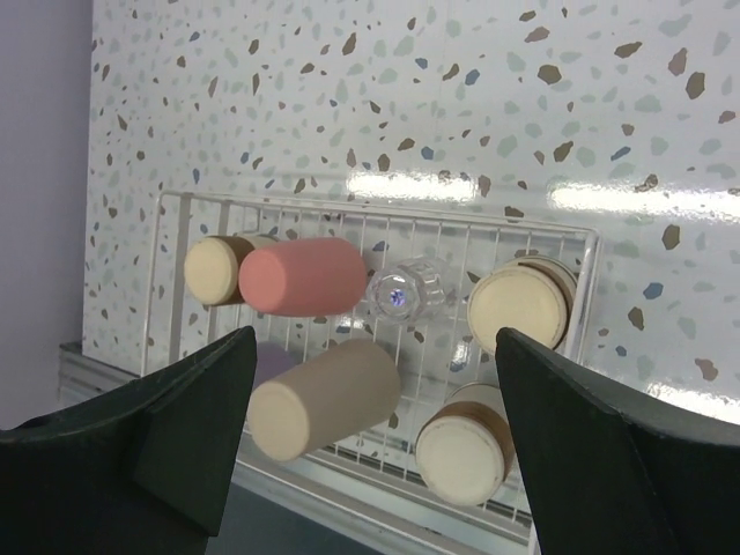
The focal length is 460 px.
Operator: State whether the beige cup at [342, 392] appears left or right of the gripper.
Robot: left
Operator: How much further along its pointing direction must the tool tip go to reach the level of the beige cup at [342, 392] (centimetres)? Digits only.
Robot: 8.7
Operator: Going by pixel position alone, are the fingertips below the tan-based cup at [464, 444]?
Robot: no
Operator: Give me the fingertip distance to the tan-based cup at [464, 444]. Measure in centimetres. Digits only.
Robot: 20.2
